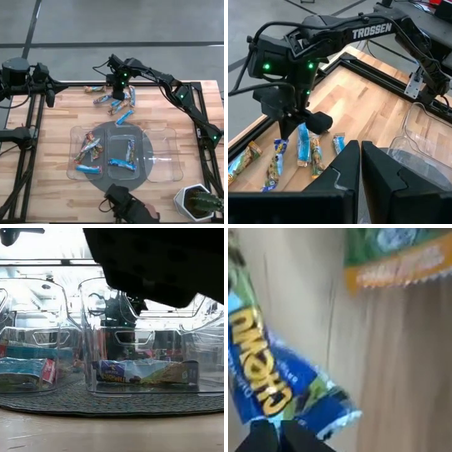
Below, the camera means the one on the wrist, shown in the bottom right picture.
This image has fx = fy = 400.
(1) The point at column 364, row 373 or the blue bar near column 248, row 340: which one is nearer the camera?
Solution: blue bar near column 248, row 340
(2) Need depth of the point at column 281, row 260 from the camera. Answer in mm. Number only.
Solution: 143
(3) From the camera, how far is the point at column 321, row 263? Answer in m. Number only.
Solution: 0.144
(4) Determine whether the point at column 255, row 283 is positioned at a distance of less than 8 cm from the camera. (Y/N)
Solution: N.
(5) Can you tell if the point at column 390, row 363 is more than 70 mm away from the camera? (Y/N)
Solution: Y.
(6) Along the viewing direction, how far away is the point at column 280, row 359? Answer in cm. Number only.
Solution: 11.9
